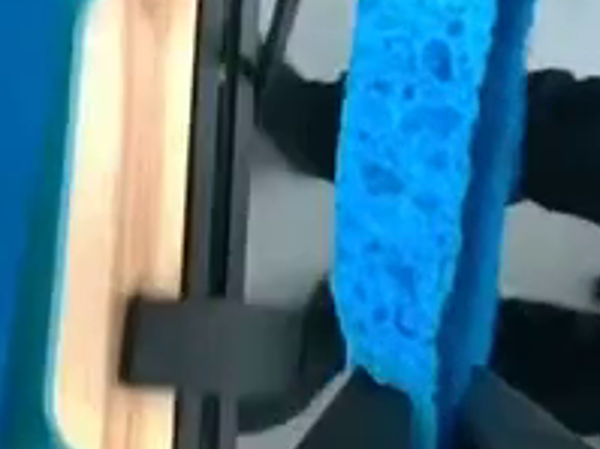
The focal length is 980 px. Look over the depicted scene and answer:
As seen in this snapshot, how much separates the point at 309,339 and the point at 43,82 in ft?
0.436

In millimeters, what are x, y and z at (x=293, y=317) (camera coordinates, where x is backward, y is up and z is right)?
(-295, -28, -1)

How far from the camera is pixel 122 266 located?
0.268 metres

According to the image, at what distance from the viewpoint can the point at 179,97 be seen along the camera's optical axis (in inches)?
11.05

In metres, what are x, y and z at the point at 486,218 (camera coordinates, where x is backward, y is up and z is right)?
(-0.095, 0.001, 0.018)

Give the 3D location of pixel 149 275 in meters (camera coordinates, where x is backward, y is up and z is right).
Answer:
(-0.273, -0.014, -0.041)

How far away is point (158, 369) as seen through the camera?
0.265 meters

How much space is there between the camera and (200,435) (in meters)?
0.282

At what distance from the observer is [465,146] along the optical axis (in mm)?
94

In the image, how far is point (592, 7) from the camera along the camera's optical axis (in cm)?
184.3

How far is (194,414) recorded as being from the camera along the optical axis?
11.07 inches

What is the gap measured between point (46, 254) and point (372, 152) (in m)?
0.125

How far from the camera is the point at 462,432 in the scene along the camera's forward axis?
0.086 metres

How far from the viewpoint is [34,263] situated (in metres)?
0.210
